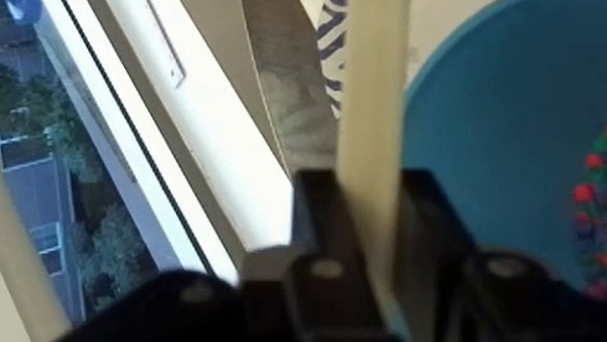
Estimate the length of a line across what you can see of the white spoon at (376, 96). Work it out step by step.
Physical span ≈ 1.1 cm
Edge pixels: (342, 94), (405, 98)
Span in pixels = sqrt((405 - 342)^2 + (98 - 94)^2) = 63 px
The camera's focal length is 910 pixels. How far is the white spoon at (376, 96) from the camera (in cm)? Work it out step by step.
Distance = focal length * physical span / span in pixels = 910 * 1.1 / 63 = 15.9 cm
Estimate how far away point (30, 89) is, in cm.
124.7
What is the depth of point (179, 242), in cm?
109.0
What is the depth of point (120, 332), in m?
0.11
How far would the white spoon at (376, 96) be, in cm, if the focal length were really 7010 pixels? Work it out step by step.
Distance = focal length * physical span / span in pixels = 7010 * 1.1 / 63 = 122.4 cm
